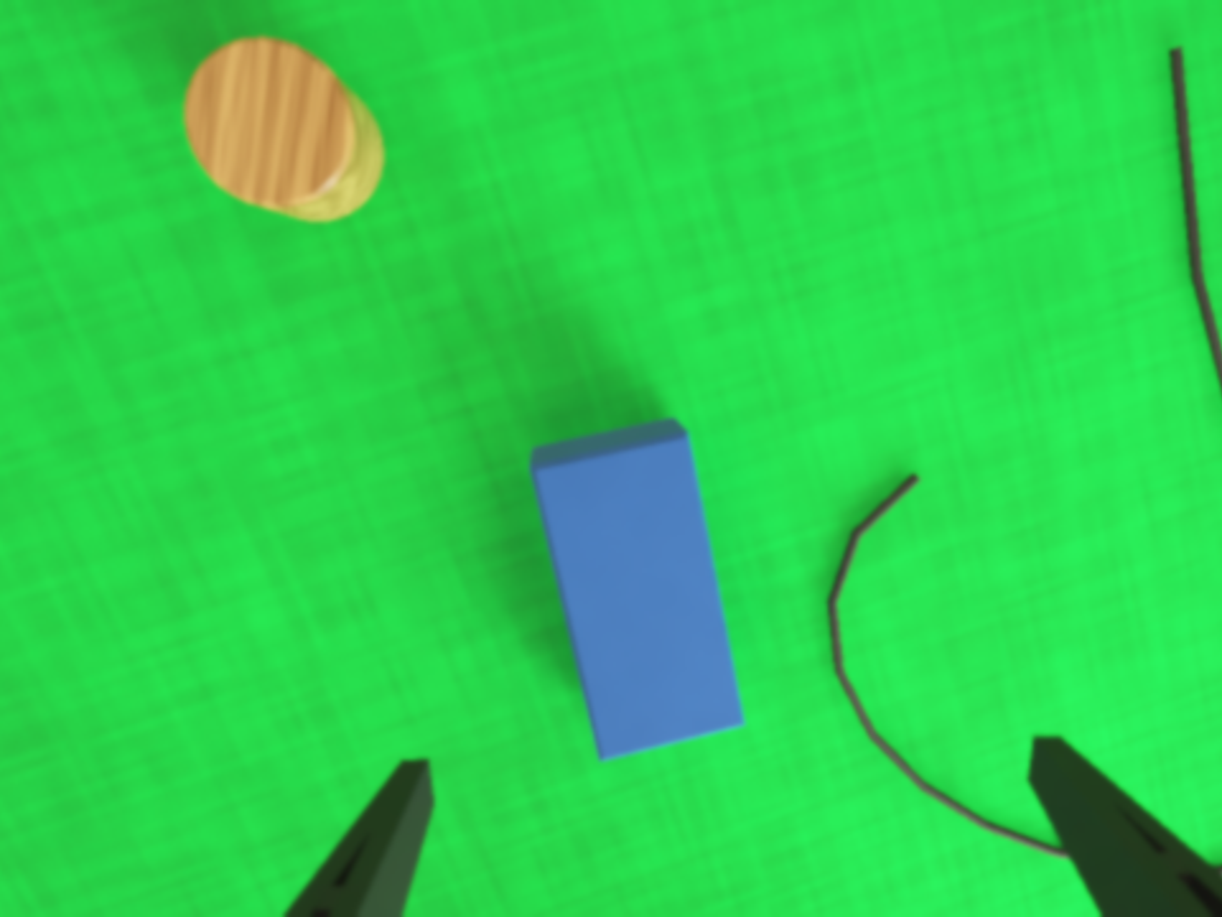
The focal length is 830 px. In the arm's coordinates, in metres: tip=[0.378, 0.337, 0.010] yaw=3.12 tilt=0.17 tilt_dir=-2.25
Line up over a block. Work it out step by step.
Block: pixel (637, 584)
Where the gripper would land: (667, 589)
Error right in the image: about -0.007 m
Error up in the image: about 0.002 m
Image right, in the arm's axes = (cos(yaw), sin(yaw)) = (cos(3.12), sin(3.12)) = (-1.000, 0.022)
Image up, in the arm's axes = (-sin(yaw), cos(yaw)) = (-0.022, -1.000)
Move = error right * image right + error up * image up = -0.007 * (-1.000, 0.022) + 0.002 * (-0.022, -1.000) = (0.007, -0.002) m
New position = tip + move = (0.378, 0.337) + (0.007, -0.002) = (0.385, 0.335) m
Distance to move = sqrt(0.007^2 + (-0.002)^2) = 0.007 m
Lined up already (within 0.02 m)? 0.007 < 0.02, so yes
